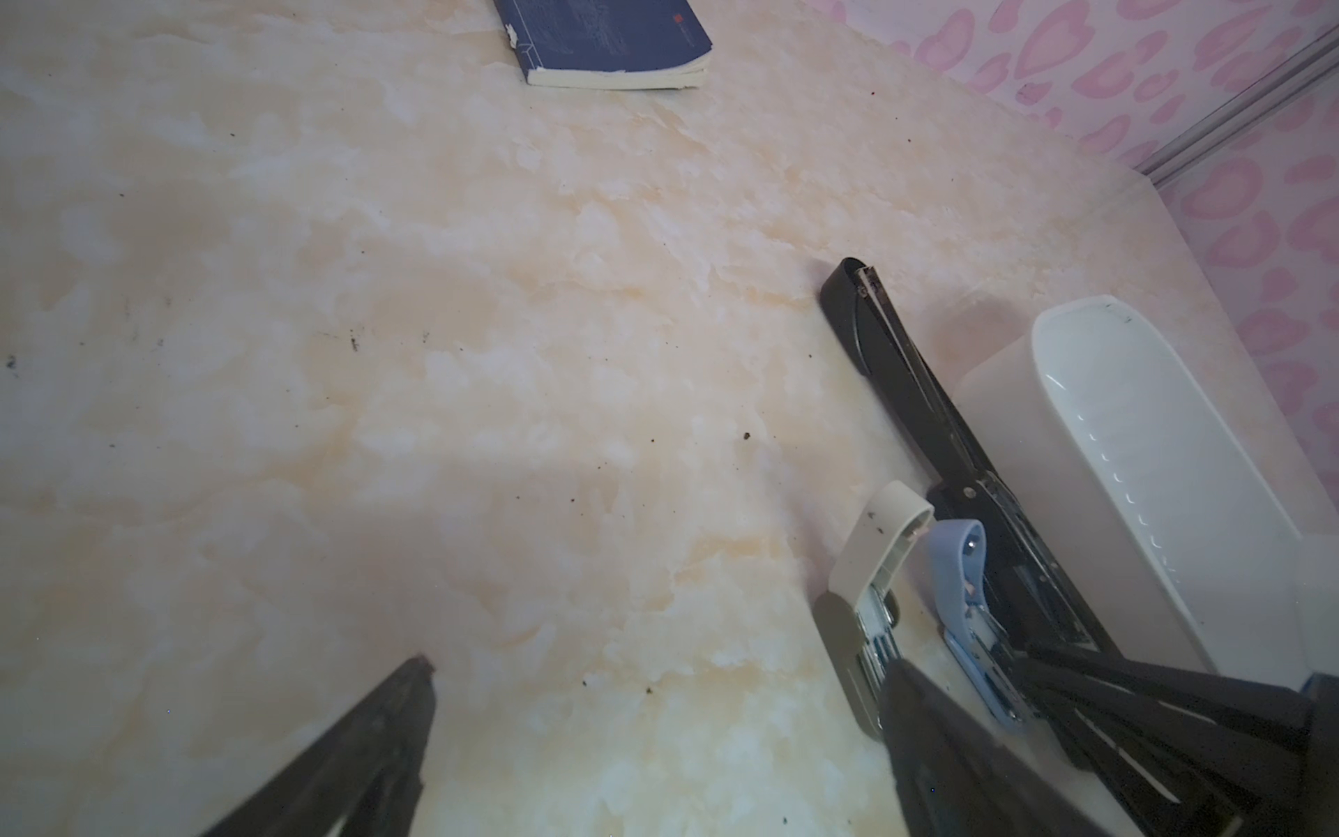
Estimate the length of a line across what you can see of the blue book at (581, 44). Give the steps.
Real size ~ 13.1 cm
Edge pixels: (510, 44), (710, 44)
Size in the image = 710 - 510 = 200 px
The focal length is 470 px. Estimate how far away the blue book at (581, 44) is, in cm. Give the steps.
Depth = focal length * real size / size in the image = 470 * 13.1 / 200 = 30.8 cm
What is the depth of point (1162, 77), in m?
0.565
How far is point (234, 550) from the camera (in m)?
0.154
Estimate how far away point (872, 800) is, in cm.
19.9
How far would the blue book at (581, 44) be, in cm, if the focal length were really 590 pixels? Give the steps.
Depth = focal length * real size / size in the image = 590 * 13.1 / 200 = 38.6 cm
